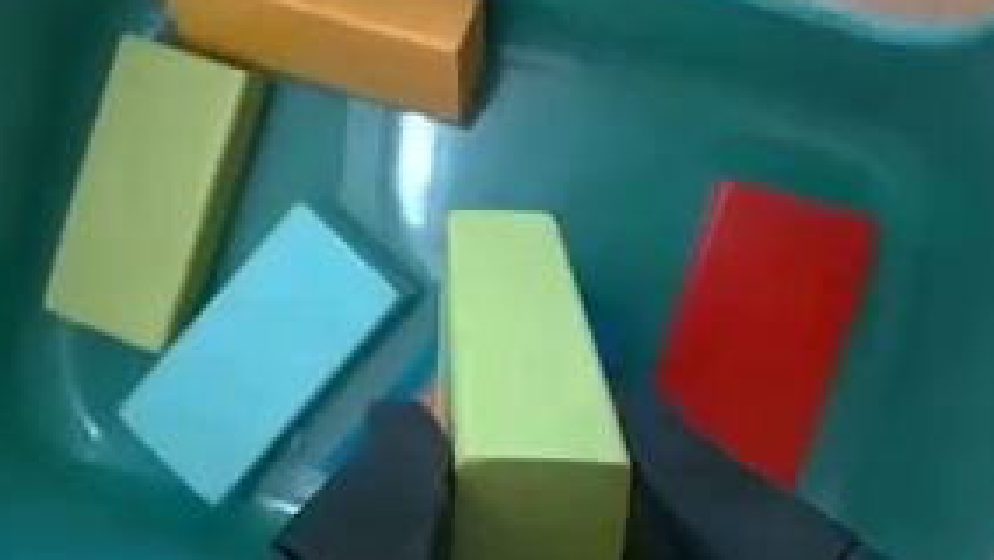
Q: the light green block located at x=180, y=99, width
Round it.
A: ~0.03 metres
Q: What's the real length of the light green block located at x=180, y=99, longest dimension? Round it.
A: ~0.06 metres
